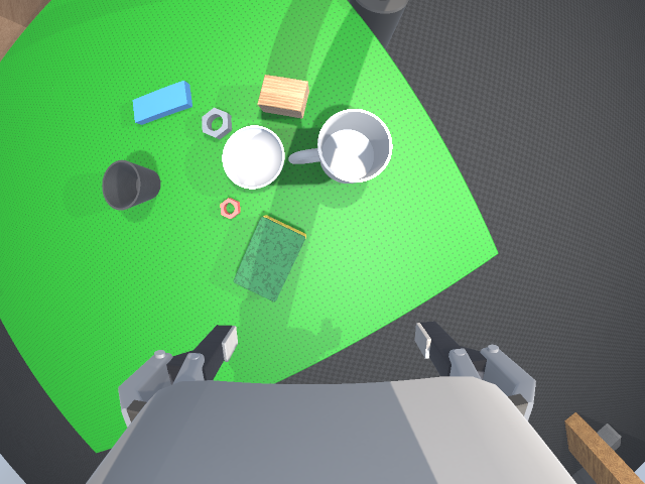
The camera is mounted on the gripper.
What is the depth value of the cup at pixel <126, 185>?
42.1 centimetres
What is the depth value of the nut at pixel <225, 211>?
44.5 centimetres
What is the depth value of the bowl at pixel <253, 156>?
43.7 centimetres
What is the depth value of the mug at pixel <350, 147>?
43.5 centimetres
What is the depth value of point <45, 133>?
42.9 centimetres
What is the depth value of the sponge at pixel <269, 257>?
43.5 centimetres
